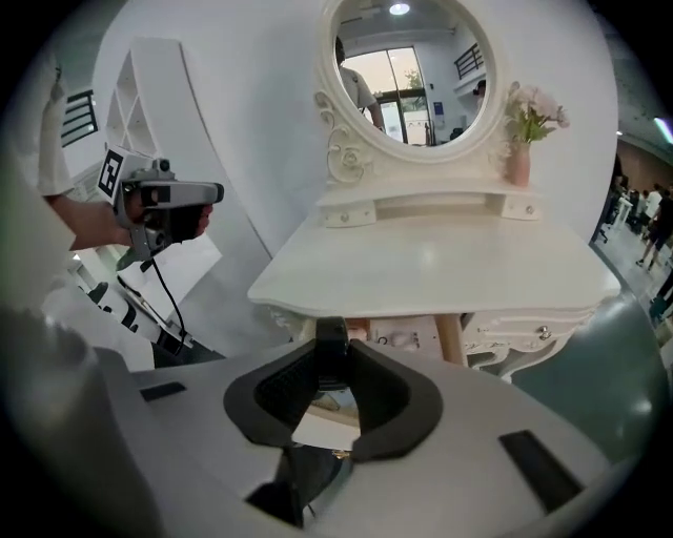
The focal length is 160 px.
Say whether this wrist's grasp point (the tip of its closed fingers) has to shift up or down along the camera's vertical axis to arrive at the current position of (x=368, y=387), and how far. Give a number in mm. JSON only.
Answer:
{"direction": "down", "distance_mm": 21}

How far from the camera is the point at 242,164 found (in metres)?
0.56

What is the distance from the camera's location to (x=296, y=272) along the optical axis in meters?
0.39

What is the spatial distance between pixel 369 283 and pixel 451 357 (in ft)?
0.72

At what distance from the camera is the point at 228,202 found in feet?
2.09

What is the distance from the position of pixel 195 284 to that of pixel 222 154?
0.57 m

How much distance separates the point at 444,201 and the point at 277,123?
0.61 meters

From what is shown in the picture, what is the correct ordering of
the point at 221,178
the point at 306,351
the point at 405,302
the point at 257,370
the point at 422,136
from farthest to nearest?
the point at 221,178, the point at 422,136, the point at 405,302, the point at 306,351, the point at 257,370

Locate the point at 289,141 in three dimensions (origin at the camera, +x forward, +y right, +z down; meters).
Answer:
(0.469, -0.170, -0.442)

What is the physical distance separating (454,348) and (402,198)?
0.37m

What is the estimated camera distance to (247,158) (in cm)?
53.7

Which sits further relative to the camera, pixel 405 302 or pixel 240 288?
pixel 240 288

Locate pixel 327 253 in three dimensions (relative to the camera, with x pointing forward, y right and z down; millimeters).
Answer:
(412, -26, -31)

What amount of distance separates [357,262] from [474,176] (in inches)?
18.45

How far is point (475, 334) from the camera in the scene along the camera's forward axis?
255mm

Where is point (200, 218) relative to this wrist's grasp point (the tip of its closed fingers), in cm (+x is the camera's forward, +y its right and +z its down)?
(6.9, -18.3, -11.9)

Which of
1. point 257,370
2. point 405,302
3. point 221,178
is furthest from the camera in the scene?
point 221,178

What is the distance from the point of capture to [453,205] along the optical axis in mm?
396

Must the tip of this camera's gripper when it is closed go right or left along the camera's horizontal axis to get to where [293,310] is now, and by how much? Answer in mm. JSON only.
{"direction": "left", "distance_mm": 84}

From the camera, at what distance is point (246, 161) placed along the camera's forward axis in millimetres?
546

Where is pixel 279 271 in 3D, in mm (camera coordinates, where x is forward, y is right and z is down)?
(408, -155, 16)

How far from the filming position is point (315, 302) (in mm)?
306

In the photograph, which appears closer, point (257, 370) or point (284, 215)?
point (257, 370)

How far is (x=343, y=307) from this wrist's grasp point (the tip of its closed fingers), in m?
0.18

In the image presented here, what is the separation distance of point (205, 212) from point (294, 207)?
0.52 metres

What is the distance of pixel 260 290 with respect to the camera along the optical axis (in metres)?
0.37
